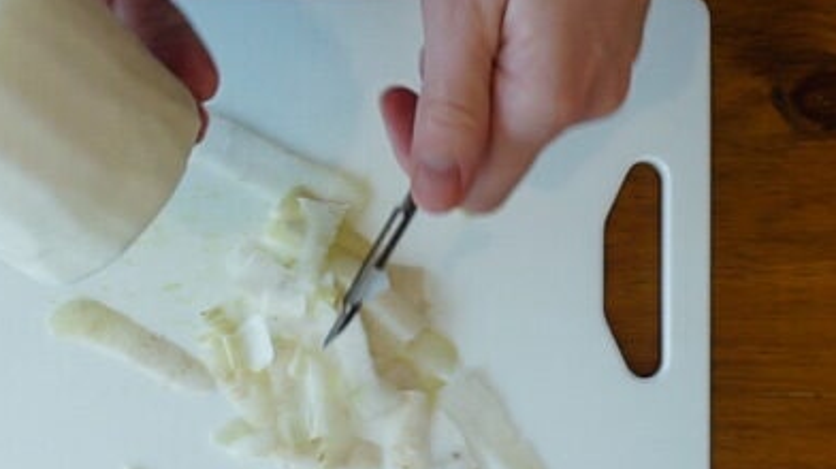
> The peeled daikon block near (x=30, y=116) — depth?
That's 0.754 metres.
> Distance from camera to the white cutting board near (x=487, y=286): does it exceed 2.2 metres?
nope
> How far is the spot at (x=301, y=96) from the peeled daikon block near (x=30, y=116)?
Close to 0.206 metres.
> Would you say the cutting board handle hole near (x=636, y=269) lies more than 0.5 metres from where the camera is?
yep
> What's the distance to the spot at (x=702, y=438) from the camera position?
Depth: 0.934 metres.
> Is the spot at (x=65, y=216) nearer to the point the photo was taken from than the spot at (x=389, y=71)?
yep
